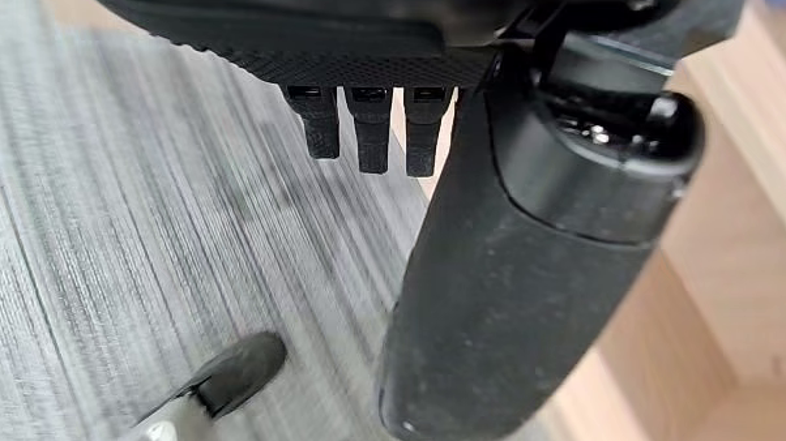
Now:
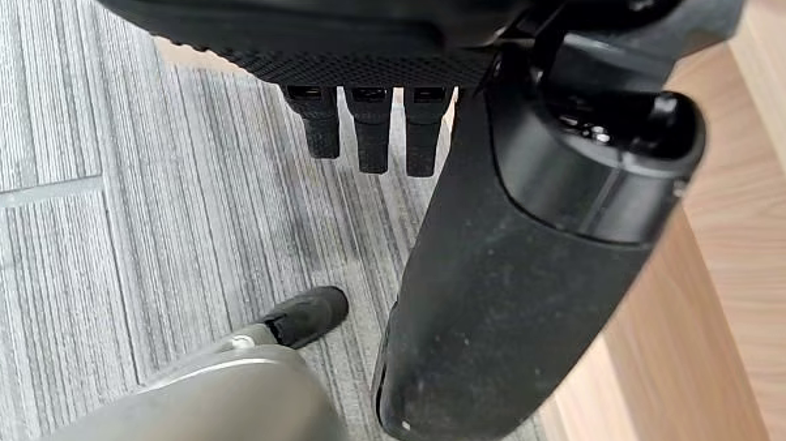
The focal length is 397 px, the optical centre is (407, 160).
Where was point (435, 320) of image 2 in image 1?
on the gripper
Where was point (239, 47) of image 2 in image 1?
on the gripper
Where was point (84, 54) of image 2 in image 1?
out of view
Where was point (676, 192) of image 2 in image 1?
on the gripper
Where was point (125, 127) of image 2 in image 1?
[17, 106]
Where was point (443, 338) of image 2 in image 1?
on the gripper
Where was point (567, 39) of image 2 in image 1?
on the gripper
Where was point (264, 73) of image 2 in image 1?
on the gripper
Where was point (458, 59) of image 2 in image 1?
on the gripper
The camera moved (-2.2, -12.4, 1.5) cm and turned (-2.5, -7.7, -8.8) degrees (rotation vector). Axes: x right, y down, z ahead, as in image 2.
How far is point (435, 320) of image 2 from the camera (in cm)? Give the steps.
Same point in image 1: it moves with the camera, so can't triangulate
Depth by eye: about 7.7 cm
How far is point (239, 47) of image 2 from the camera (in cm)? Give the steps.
Same point in image 1: it moves with the camera, so can't triangulate
Depth by eye: about 6.9 cm
